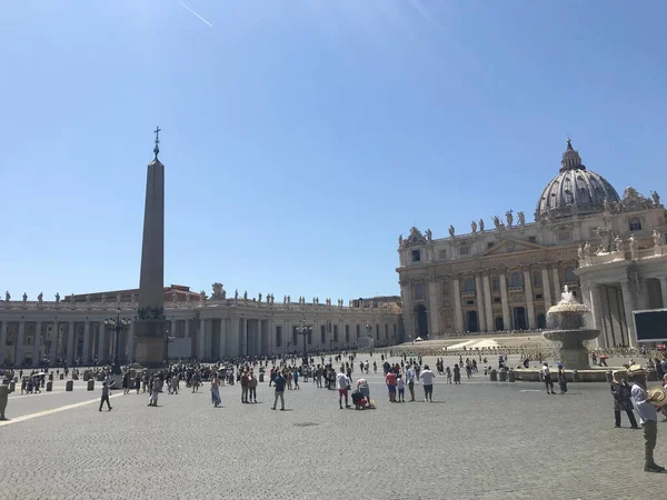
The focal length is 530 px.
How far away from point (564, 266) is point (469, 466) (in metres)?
78.8

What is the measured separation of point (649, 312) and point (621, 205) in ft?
202

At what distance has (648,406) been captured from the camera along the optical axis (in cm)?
731

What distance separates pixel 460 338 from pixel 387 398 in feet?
184

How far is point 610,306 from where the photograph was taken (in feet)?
128

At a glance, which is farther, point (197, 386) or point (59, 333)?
point (59, 333)

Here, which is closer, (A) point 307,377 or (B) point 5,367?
(A) point 307,377

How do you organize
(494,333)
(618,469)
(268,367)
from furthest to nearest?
(494,333) → (268,367) → (618,469)

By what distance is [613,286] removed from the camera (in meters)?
37.9

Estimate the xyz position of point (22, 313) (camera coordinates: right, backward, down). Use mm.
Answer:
(-37136, -63750, 7640)

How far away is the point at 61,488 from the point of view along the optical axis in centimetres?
733

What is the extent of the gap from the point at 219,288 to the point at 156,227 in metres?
42.2

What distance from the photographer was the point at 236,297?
227 feet

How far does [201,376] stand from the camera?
33594mm

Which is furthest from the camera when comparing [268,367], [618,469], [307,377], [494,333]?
[494,333]

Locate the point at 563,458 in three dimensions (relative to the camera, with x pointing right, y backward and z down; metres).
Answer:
(3.54, -8.23, 3.22)

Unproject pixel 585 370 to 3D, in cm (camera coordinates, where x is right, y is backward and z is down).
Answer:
(1058, -2241, 507)

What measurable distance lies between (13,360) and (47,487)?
235ft

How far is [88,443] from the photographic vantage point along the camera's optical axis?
10891 millimetres

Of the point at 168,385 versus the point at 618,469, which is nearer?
the point at 618,469

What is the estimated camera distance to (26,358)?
72938 mm

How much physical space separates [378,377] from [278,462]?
2543 centimetres

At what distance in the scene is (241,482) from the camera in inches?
291
